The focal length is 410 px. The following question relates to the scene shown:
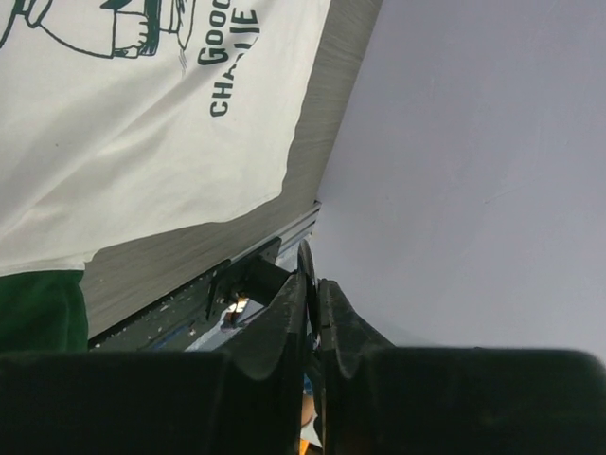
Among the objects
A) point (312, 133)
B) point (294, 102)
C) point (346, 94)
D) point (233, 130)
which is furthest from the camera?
point (346, 94)

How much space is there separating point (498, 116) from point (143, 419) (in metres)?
0.796

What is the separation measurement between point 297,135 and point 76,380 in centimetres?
58.3

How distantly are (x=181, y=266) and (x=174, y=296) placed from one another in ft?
0.124

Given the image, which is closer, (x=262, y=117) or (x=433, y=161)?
(x=262, y=117)

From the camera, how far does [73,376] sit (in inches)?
1.30

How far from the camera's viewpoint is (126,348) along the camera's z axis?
407 mm

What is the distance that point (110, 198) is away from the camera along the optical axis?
0.943 feet

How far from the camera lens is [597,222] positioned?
27.45 inches

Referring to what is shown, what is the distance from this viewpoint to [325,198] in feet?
2.867

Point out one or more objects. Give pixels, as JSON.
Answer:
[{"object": "brooch", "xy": [305, 261]}]

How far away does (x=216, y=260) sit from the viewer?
1.702 ft

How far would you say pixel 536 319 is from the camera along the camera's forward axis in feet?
2.570

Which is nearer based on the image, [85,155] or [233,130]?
[85,155]

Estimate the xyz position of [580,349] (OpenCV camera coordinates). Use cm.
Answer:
(54.1, 23.7, 77.0)

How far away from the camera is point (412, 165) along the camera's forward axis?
2.581 feet

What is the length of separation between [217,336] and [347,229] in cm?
37.6

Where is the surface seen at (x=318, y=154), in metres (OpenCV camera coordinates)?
(0.028, -0.131, 0.727)
